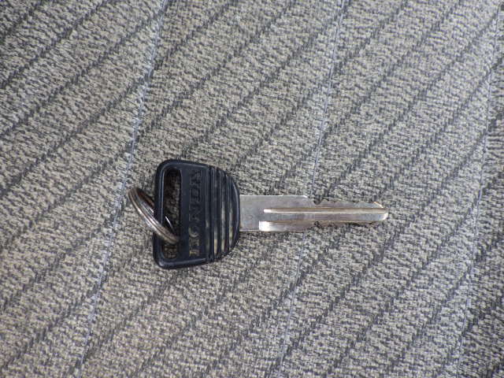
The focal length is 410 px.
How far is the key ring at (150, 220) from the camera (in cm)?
11.5
